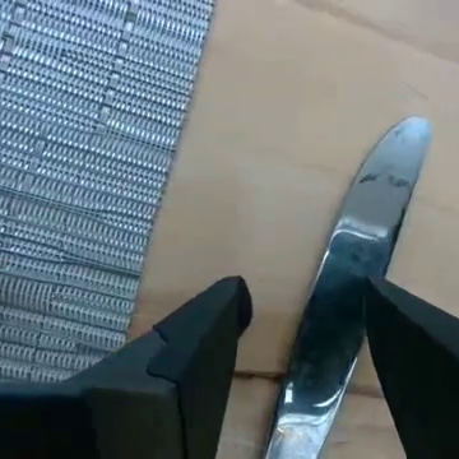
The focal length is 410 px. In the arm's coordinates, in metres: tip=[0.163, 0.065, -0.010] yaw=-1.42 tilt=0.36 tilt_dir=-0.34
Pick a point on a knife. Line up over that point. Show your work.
Knife: at (358, 276)
Where the gripper would land: (312, 300)
Error right in the picture ≈ 0.013 m
Error up in the picture ≈ 0.006 m
Picture right, in the arm's axes = (cos(yaw), sin(yaw)) = (cos(-1.42), sin(-1.42)) = (0.150, -0.989)
Picture up, in the arm's axes = (-sin(yaw), cos(yaw)) = (0.989, 0.150)
Move = error right × picture right + error up × picture up = 0.013 × (0.150, -0.989) + 0.006 × (0.989, 0.150) = (0.008, -0.012) m
New position = tip + move = (0.163, 0.065) + (0.008, -0.012) = (0.171, 0.053) m
Length of the move = √(0.008² + (-0.012)²) = 0.014 m
Lined up before moving (within 0.02 m)? 0.014 < 0.02, so yes
